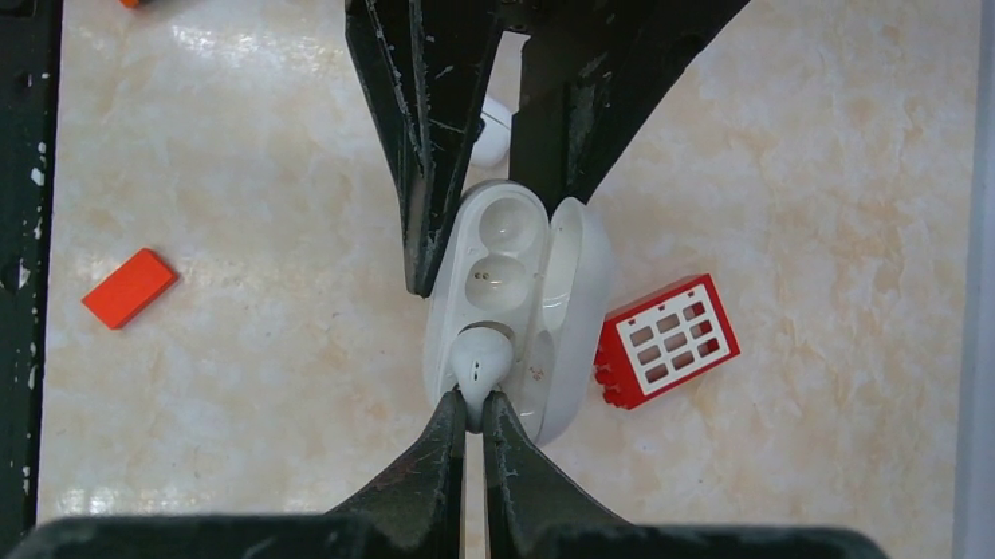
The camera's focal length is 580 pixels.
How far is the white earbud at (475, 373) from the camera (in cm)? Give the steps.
Real size ≈ 1.3 cm
Edge pixels: (450, 358), (496, 385)
Size in the image = √((496 - 450)² + (385 - 358)²) = 53 px
Depth = focal length · real size / size in the image = 580 · 1.3 / 53 = 14.2 cm
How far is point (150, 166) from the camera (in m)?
0.372
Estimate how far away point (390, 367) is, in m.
0.404
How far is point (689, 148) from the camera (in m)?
0.445
